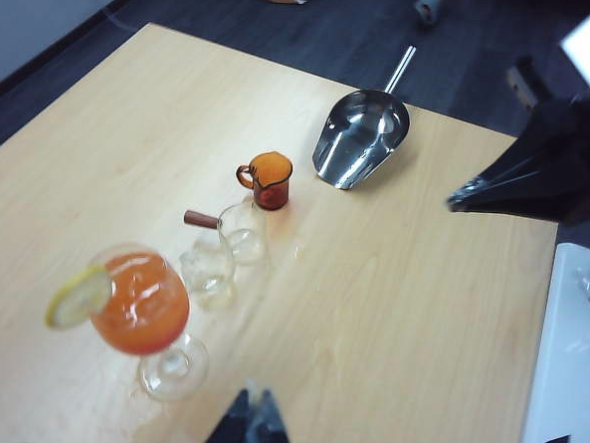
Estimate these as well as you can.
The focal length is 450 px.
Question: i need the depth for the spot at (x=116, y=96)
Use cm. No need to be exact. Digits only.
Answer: 78

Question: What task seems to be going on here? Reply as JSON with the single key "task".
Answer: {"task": "preparing or serving a drink"}

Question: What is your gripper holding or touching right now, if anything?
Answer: Nothing, as far as can be seen

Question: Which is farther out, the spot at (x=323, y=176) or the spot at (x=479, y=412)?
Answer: spot at (x=323, y=176)

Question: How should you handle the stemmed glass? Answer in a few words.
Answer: Gently, keeping it upright to avoid spills

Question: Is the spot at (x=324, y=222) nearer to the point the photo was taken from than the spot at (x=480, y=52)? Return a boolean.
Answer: True

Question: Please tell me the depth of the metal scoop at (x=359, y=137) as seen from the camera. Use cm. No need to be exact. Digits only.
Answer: 70

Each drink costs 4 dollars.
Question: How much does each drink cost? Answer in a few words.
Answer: 4 dollars

